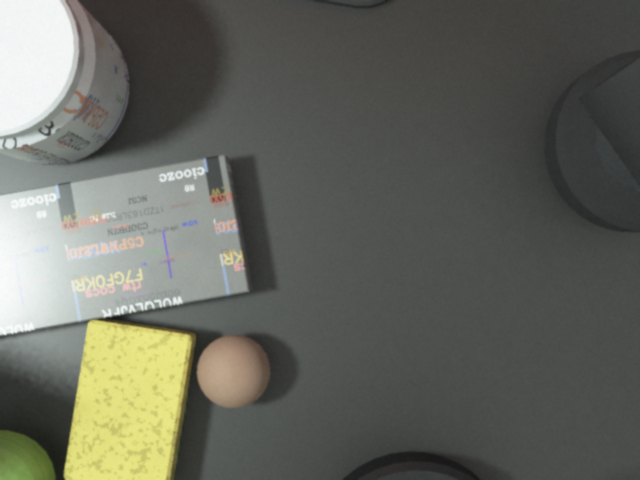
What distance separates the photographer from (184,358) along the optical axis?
526 mm

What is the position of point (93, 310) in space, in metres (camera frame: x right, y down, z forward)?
(-0.123, 0.038, 0.529)

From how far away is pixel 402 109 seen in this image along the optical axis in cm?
55.8

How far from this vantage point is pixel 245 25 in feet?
1.832

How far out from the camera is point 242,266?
530mm

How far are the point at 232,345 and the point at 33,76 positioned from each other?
0.568ft

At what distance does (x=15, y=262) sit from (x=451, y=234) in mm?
242

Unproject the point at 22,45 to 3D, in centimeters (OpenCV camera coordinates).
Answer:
(-13.7, -9.0, 44.9)

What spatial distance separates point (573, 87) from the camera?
526 millimetres

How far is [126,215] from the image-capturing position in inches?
20.88

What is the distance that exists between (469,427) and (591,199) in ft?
0.477

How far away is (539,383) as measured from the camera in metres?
0.555

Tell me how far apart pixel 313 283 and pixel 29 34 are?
20.6 cm

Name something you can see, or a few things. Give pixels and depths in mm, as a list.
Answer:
- ball [233,371]: 515 mm

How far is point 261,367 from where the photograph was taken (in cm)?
52.3
